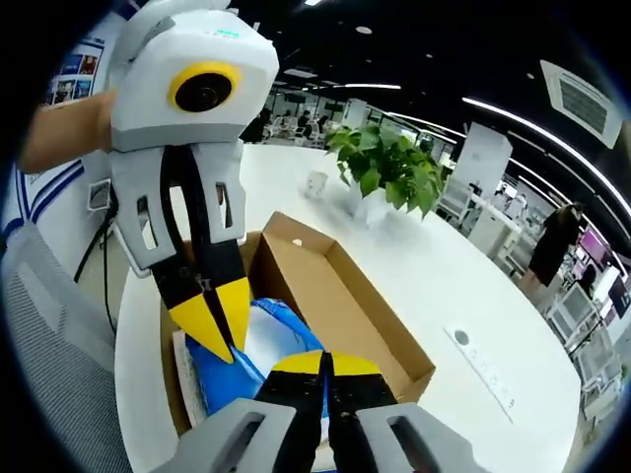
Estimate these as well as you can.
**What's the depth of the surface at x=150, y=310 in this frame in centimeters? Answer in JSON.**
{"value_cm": 23.3}

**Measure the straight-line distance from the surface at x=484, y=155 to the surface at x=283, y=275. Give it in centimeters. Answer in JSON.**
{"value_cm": 568.6}

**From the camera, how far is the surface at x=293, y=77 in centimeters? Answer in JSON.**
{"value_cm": 439.3}

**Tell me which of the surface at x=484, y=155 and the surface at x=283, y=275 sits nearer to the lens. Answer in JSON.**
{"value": "surface at x=283, y=275"}

